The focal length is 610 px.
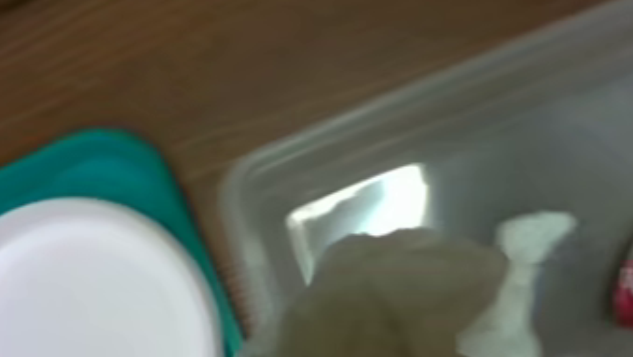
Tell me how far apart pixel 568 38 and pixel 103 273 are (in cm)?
28.8

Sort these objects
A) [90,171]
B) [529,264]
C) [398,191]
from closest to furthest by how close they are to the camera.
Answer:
[529,264] < [398,191] < [90,171]

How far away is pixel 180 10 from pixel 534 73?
8.84 inches

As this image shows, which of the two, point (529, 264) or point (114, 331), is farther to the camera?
point (114, 331)

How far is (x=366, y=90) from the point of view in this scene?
37.8cm

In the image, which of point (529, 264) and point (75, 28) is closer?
point (529, 264)

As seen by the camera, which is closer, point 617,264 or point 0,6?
point 617,264

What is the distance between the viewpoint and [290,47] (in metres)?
0.39

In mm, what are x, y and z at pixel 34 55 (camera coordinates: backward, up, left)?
(-411, 80, 186)

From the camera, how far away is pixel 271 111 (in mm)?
383

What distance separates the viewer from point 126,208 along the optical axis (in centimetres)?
37.0

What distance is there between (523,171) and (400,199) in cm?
7.3

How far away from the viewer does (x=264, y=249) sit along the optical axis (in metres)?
0.27

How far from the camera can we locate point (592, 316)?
0.33 metres

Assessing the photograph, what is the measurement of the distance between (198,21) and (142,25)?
37 millimetres

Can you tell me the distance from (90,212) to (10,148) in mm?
81

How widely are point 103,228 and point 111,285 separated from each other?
0.113 ft

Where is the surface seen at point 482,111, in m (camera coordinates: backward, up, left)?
(-0.362, 0.039, -0.099)

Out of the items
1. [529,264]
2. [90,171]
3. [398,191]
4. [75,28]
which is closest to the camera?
[529,264]

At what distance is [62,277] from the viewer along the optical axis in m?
0.37

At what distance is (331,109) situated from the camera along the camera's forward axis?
0.38m

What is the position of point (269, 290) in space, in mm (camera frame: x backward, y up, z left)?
(-261, -49, 20)

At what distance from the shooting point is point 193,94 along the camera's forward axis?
0.39m
